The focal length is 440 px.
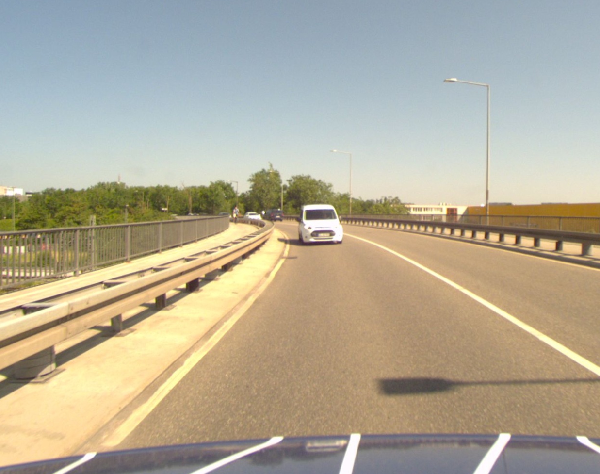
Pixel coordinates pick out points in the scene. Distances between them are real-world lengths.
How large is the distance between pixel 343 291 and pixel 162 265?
18.9 ft

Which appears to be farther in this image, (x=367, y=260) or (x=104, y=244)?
(x=367, y=260)

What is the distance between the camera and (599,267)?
10.4 m

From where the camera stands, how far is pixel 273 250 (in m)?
17.3

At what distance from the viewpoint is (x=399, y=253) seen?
16002 millimetres

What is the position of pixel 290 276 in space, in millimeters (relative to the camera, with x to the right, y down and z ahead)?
(-164, 975, 11137)

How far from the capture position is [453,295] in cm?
819

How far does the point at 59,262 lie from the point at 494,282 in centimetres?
884

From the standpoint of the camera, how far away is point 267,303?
8.15 meters

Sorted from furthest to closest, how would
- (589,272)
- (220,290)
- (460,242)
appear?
1. (460,242)
2. (589,272)
3. (220,290)

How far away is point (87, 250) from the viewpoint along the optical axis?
32.5 feet

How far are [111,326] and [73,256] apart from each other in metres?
5.43

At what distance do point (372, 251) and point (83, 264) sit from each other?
33.3 ft

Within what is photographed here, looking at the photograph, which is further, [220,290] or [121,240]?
[121,240]

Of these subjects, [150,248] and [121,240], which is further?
[150,248]

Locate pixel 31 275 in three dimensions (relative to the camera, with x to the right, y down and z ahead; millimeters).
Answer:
(-4497, 630, 8258)

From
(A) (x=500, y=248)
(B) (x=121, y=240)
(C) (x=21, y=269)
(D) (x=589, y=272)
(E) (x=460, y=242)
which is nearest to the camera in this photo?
(C) (x=21, y=269)

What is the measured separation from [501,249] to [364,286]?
8.68 m

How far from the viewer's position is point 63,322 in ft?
12.8

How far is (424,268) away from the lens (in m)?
11.9

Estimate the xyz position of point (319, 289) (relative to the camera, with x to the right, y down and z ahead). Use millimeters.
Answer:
(470, 1088, 9361)

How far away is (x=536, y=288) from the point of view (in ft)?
27.7

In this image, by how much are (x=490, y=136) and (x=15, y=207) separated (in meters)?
60.5
